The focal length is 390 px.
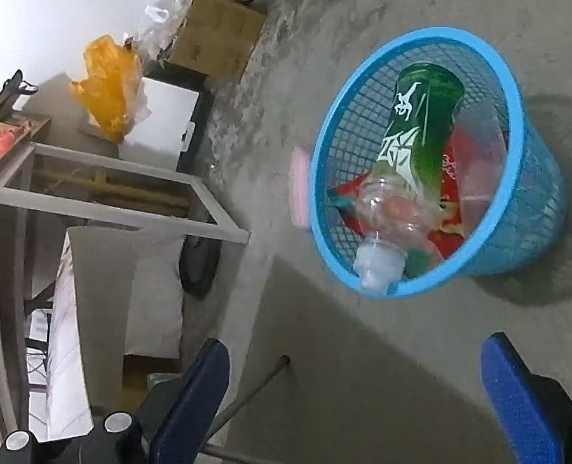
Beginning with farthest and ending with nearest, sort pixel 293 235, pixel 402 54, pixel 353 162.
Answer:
pixel 293 235, pixel 353 162, pixel 402 54

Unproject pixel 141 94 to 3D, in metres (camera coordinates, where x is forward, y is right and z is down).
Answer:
(1.524, -0.634, -0.578)

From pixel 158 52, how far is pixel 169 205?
61.5 cm

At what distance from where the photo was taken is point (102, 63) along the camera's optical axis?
4.985 ft

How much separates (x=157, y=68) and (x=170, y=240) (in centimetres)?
74.7

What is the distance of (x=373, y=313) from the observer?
23.98 inches

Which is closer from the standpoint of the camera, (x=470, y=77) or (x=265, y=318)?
(x=470, y=77)

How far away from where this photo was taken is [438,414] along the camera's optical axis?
46.9cm

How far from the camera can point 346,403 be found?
24.84 inches

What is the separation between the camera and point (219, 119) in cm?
145.8

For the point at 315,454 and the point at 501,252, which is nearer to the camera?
the point at 501,252

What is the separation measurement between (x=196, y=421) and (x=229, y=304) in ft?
3.413

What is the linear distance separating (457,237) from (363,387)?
391mm

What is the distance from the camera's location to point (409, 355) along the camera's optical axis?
20.89 inches

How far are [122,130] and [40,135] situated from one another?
464 millimetres

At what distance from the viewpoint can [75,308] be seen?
39.1 cm

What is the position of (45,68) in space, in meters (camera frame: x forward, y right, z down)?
(1.637, -1.297, -0.844)

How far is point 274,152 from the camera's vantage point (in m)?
1.000

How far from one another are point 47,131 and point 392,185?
202.2 cm

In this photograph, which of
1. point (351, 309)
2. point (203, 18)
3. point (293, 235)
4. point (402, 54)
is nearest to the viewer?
point (402, 54)

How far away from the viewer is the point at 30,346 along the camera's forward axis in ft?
5.188

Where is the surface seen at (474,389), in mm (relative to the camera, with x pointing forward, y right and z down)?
(428, 235, 203)

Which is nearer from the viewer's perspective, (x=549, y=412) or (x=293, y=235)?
(x=549, y=412)
